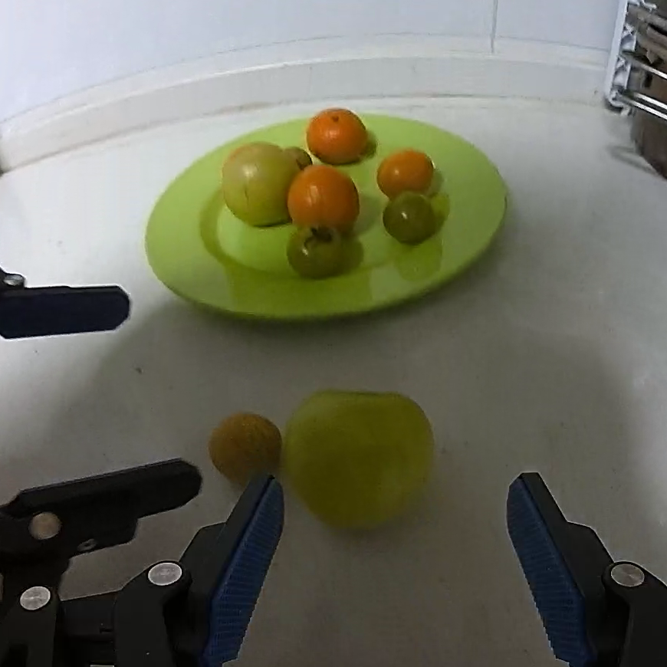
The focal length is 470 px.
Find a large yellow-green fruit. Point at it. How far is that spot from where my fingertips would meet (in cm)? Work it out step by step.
Where the fingertips would meet: pixel (400, 483), depth ~ 12.9 cm
Large yellow-green fruit: pixel (356, 451), depth ~ 13.7 cm
Forward = object depth - fingertip depth = 13.7 - 12.9 = 0.8 cm
Right of the fingertips ~ -1.3 cm
Down from the fingertips ~ -0.8 cm
Straight-line distance = sqrt(forward**2 + right**2 + down**2) = sqrt(0.8**2 + (-1.3)**2 + (-0.8)**2) = 1.7 cm
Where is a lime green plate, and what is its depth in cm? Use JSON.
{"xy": [233, 267], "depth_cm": 24.1}
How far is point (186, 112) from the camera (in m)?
0.403
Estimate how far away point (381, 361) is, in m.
0.213
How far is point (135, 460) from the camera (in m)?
0.180
